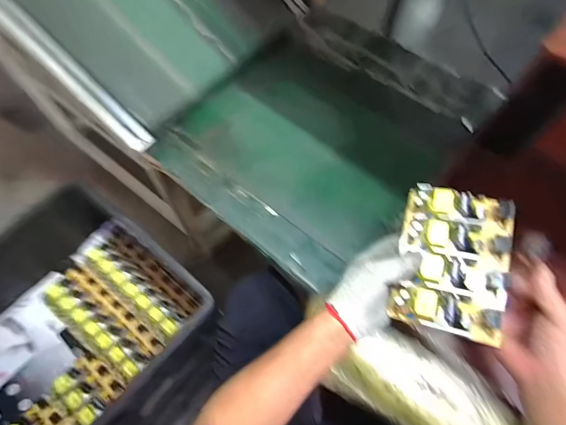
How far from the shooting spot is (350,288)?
0.42 metres

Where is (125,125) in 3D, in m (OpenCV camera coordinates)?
(-0.309, -0.169, 0.624)

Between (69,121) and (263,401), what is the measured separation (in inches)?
68.21

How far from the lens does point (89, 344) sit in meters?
0.75

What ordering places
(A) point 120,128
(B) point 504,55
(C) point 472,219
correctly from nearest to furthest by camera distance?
(C) point 472,219, (A) point 120,128, (B) point 504,55

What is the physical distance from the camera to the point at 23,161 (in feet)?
6.34

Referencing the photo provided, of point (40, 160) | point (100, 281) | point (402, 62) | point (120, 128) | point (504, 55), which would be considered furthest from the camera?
point (40, 160)

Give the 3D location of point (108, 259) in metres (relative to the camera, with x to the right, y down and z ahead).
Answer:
(-0.468, 0.126, 0.837)

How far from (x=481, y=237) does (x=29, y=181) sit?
2399 mm

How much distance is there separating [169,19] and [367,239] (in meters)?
0.68

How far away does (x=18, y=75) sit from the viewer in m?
1.42

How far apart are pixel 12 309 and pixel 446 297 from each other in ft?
3.16

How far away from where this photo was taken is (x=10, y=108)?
1912mm

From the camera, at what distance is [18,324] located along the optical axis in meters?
0.76

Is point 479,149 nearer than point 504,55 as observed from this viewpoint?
Yes

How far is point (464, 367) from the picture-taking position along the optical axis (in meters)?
0.50

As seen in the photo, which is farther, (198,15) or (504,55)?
(504,55)

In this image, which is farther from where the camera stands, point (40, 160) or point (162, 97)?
point (40, 160)

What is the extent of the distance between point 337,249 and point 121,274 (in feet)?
1.88

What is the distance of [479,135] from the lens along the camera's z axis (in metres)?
0.85

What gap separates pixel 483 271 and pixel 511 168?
0.51 metres

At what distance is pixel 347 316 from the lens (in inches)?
16.24

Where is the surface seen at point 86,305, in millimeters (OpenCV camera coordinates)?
(-496, 235, 782)
